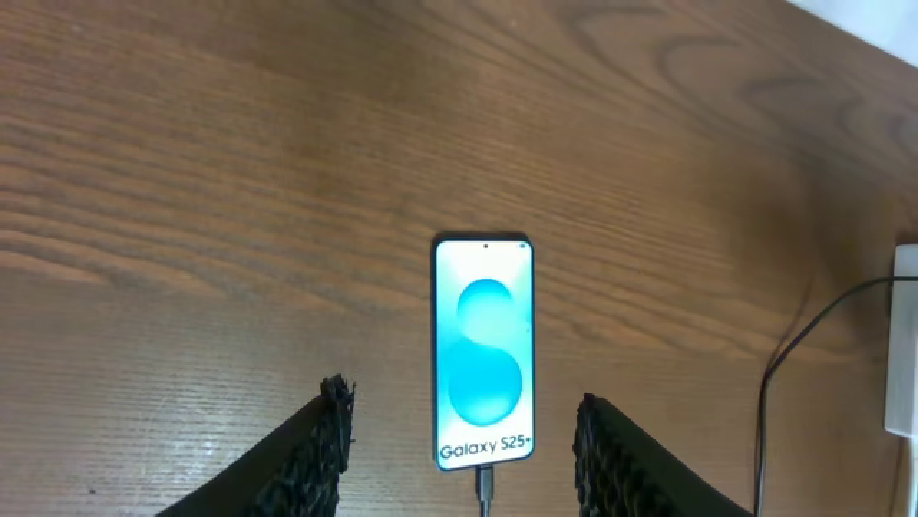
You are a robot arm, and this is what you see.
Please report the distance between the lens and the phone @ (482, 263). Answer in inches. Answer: That's 13 inches.
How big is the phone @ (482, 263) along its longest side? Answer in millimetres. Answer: Estimated 161 millimetres.
